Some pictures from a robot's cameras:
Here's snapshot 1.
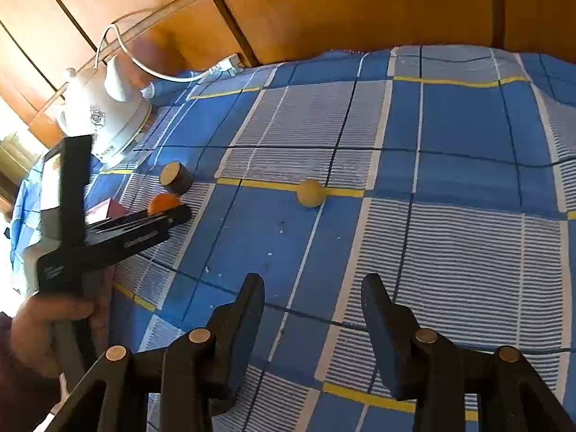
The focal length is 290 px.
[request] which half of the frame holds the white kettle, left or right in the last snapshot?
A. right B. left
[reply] B
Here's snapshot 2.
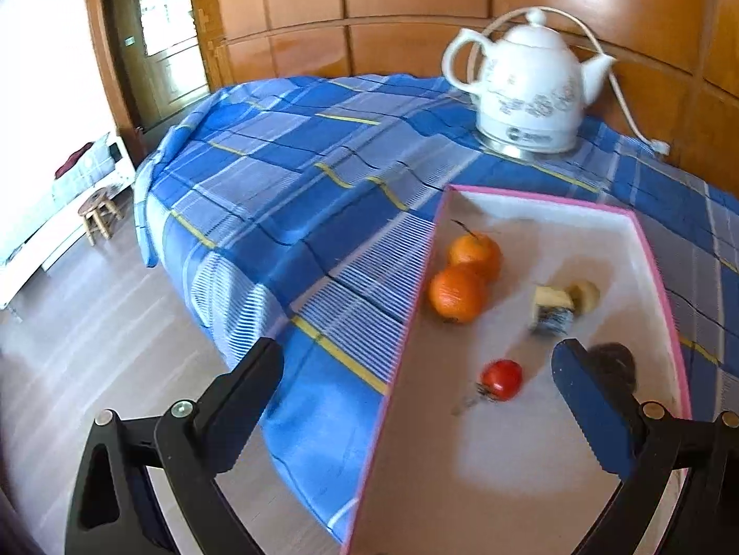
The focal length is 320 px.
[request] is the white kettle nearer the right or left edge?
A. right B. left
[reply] A
